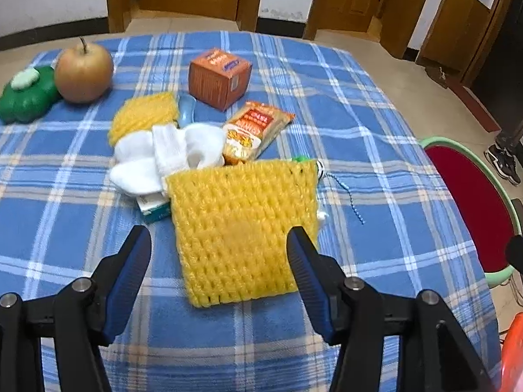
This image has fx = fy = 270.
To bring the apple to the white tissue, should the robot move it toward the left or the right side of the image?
right
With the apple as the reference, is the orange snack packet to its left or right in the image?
right
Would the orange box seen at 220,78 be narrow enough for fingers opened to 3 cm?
no
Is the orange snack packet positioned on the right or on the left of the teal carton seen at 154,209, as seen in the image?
right
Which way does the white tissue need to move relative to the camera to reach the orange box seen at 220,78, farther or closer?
farther
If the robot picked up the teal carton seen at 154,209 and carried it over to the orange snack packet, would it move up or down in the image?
up
